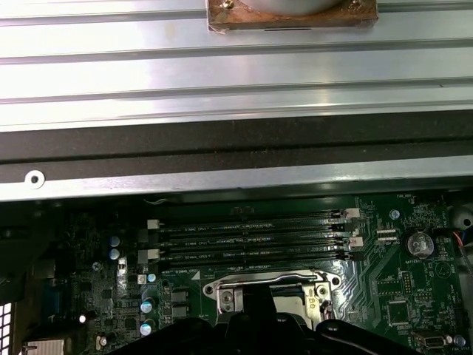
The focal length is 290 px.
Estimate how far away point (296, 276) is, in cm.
21.6
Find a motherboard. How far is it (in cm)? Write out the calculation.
Location: (370, 258)
Opposite edges: (70, 274), (457, 273)
Size in pixels = √((457 - 70)² + (274 - 273)²) = 387 px
Actual size ≈ 29.2 cm
Distance from the camera = focal length · actual size / size in pixels = 290 · 29.2 / 387 = 21.9 cm
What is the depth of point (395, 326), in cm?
21.4
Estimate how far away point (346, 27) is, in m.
0.273
